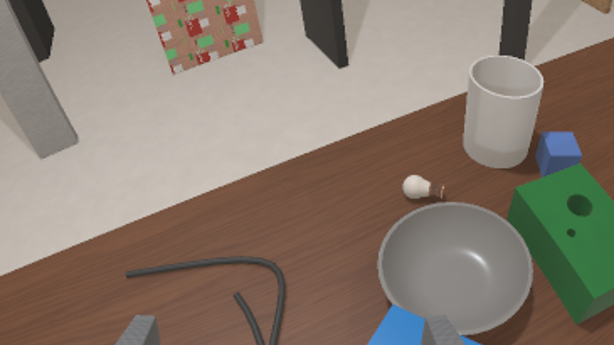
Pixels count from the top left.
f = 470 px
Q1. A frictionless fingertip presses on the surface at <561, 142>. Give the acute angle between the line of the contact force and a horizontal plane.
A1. 90 degrees

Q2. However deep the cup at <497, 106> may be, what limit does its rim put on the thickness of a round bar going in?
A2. 6.2 centimetres

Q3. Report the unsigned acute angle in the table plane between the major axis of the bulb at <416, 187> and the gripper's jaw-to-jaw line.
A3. 20 degrees

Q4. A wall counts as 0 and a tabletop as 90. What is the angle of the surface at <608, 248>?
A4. 90 degrees

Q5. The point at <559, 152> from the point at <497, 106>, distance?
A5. 7.4 centimetres

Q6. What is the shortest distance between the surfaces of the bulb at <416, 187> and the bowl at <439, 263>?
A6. 3.0 centimetres

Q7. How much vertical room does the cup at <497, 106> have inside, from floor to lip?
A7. 7.5 centimetres

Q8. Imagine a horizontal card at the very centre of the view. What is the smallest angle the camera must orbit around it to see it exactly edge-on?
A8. 44 degrees

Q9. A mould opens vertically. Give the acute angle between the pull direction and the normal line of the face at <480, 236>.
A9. 47 degrees

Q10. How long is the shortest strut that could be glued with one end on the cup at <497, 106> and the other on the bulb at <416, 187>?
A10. 5.4 centimetres

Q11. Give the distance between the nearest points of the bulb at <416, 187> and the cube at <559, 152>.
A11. 9.8 centimetres

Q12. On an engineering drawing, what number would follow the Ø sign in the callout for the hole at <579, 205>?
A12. 2.3 centimetres

